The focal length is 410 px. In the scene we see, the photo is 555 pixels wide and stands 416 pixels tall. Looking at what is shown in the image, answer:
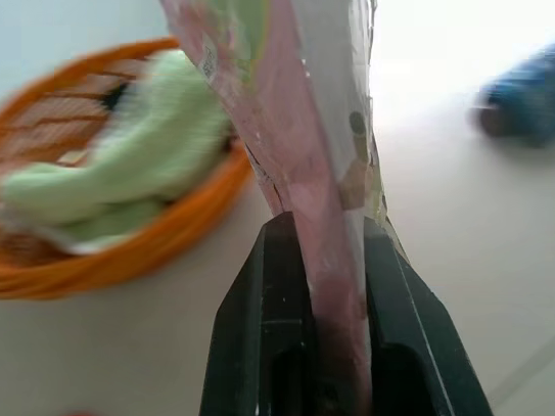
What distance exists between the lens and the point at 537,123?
0.302 metres

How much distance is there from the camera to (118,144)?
0.289 metres

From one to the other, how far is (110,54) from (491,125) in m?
0.343

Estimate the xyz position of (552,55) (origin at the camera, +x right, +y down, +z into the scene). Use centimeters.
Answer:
(23.3, -12.9, 33.4)

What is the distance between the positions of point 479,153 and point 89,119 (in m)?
0.349

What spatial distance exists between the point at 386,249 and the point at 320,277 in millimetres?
16

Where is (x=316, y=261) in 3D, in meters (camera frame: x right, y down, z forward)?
(0.006, 0.008, 0.063)

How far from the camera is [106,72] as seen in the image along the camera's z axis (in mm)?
383

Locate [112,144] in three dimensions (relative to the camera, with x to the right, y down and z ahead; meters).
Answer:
(-0.118, -0.046, 0.291)

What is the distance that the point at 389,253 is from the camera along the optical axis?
71 millimetres

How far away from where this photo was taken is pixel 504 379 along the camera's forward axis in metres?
0.206

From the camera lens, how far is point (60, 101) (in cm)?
38.1

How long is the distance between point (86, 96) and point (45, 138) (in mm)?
55

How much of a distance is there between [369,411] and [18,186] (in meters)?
0.290

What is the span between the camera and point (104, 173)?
0.284 m

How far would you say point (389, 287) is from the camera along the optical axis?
6.5 cm

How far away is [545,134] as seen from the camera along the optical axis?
29.9cm
